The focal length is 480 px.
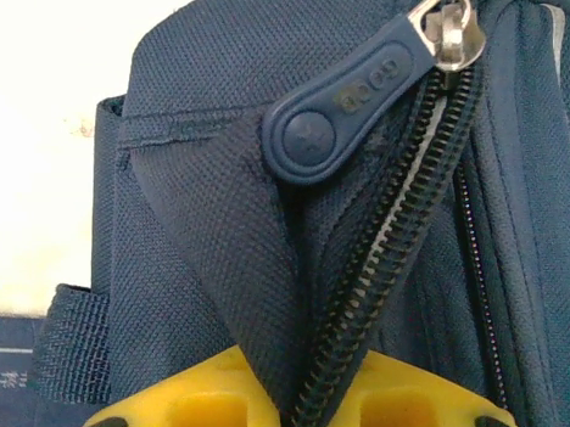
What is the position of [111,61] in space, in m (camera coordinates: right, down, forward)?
(-0.063, -0.055, 0.170)

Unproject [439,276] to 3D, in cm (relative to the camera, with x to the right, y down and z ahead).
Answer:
(3.8, 1.6, 11.9)

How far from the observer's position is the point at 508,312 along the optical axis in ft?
0.378

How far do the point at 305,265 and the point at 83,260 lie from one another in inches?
4.48

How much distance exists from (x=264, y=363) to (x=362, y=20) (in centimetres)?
5.9

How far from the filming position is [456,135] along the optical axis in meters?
0.070

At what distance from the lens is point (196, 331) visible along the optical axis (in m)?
0.090

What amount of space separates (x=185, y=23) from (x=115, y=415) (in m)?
0.070

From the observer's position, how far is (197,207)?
0.253 feet

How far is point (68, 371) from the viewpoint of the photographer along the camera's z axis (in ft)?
0.358

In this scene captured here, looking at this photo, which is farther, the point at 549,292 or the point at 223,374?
the point at 549,292

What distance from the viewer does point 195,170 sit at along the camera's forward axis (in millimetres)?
79

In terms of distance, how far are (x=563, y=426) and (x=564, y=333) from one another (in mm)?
23

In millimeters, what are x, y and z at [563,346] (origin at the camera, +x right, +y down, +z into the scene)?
(74, 35, 128)

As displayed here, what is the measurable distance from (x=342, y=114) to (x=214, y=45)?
0.033 metres

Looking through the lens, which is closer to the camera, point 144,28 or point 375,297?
point 375,297

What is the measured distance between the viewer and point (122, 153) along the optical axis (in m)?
0.091

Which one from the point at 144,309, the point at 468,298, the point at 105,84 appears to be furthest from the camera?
the point at 105,84

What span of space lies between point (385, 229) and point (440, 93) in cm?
2.3

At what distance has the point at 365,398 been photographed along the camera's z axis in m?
0.072

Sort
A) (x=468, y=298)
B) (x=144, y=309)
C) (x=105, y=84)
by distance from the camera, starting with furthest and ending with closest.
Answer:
(x=105, y=84), (x=468, y=298), (x=144, y=309)

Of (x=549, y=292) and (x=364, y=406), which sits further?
(x=549, y=292)

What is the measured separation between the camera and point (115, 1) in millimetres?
172
